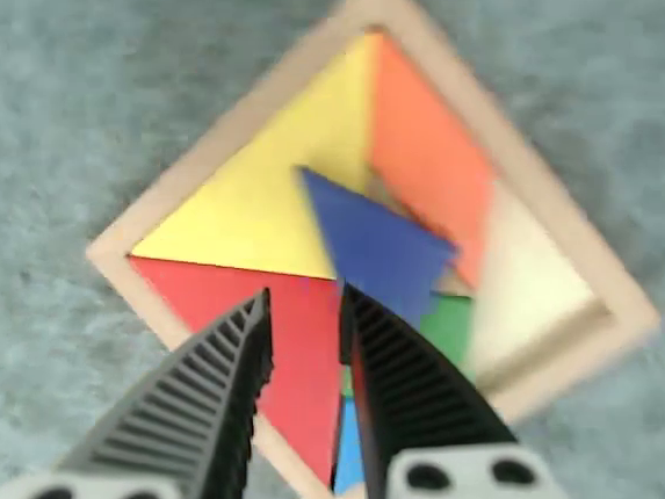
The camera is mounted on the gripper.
(1) Please report the distance between the lens and pixel (492, 33). (in m)
Solution: 0.142 m.
(2) Which of the two, pixel (402, 176) or pixel (617, 475), is further from the camera?
Solution: Pixel (617, 475).
(3) Pixel (447, 33) or pixel (572, 417), farther from camera?
Solution: Pixel (572, 417).
